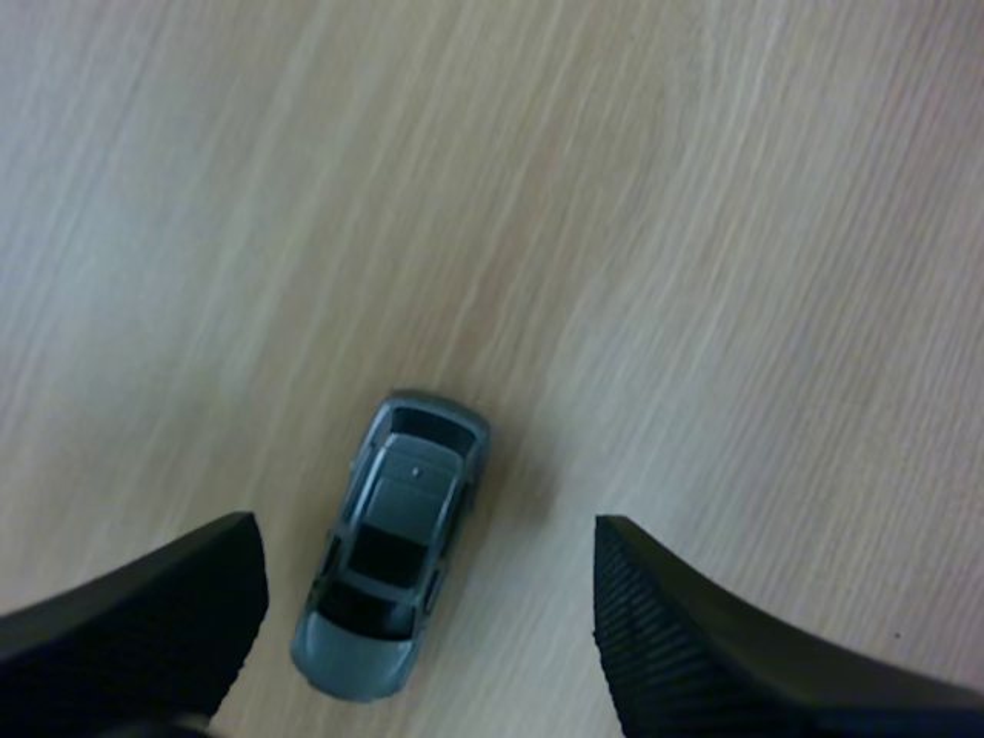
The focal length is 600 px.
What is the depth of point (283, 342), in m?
0.132
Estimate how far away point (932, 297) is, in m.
0.152
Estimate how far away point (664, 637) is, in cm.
8.0
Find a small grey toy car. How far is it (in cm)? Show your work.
Location: (388, 541)
Edge pixels: (340, 697), (441, 398)
Apparent size = sqrt((441 - 340)**2 + (697 - 398)**2) = 316 px
Actual size ~ 6.8 cm
Depth = focal length * actual size / apparent size = 600 * 6.8 / 316 = 12.9 cm
